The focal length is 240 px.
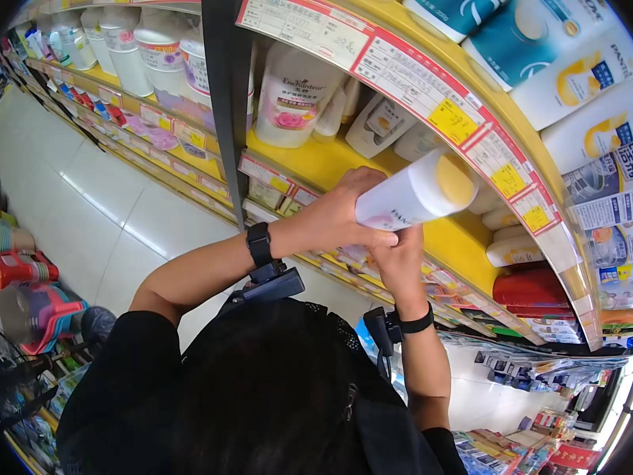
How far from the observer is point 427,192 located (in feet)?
0.563

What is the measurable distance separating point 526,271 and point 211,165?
81.3cm

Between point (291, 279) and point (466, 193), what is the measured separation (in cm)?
19.6

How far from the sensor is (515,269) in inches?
17.79

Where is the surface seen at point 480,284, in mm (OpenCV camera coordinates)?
(359, 104, 437)

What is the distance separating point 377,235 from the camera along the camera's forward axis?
0.265m

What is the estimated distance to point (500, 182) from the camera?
143 mm

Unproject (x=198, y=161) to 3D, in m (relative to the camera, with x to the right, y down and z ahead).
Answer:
(-0.293, -0.188, 0.535)

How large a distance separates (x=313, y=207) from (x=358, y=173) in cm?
7.1

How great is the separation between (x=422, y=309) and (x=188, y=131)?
0.439 m

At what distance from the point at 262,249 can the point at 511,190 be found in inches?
9.91

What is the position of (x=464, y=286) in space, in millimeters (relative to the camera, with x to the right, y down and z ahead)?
(307, 103, 430)

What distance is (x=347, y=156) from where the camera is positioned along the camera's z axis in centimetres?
37.7

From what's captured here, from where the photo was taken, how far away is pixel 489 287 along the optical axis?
445mm

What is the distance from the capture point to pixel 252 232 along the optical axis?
0.272 metres

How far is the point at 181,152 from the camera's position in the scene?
1.716 ft

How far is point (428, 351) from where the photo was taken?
0.297m
